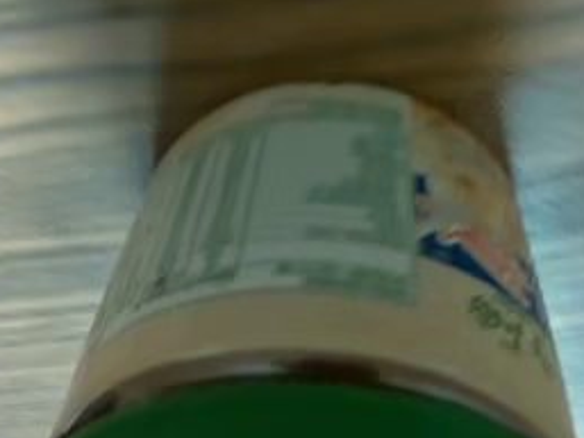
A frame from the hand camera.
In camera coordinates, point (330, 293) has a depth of 8 centimeters.
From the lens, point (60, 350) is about 17 centimeters away.
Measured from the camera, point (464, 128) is 12 centimeters away.
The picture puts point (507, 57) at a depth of 11 centimeters.
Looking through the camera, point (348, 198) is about 9 centimeters away.
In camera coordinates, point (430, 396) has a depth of 7 centimeters.
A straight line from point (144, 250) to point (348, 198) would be 3 centimeters long.
